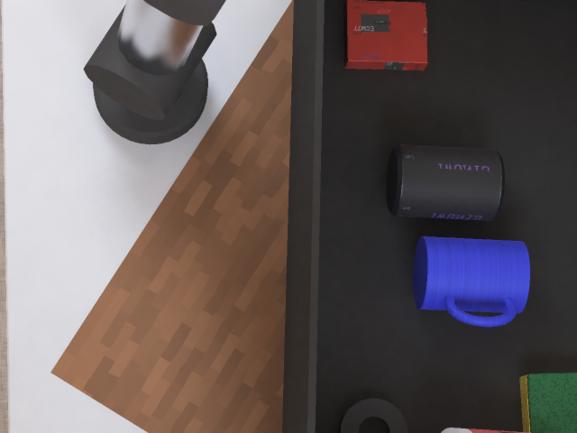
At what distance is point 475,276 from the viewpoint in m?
1.27

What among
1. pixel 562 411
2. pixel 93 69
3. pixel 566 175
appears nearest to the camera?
pixel 93 69

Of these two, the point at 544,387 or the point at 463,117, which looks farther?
the point at 463,117

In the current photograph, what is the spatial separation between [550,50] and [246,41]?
33.5cm

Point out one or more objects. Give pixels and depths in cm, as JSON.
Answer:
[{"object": "box", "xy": [385, 35], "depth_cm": 137.3}]

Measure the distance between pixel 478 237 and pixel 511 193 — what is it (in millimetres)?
62

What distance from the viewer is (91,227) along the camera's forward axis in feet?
4.34

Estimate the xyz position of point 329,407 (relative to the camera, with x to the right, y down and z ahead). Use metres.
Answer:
(0.042, 0.193, 1.303)

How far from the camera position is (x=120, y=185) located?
4.381ft

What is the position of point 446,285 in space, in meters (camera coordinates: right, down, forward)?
(0.157, 0.068, 1.273)

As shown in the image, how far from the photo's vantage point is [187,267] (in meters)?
1.32

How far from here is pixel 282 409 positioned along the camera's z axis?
1300 mm

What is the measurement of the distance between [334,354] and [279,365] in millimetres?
58

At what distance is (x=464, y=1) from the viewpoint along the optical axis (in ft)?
4.65

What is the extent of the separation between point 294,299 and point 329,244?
12.0 centimetres

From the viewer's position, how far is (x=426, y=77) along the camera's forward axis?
139.4 cm

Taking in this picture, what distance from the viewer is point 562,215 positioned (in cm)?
137.5

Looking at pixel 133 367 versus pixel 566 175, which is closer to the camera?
pixel 133 367
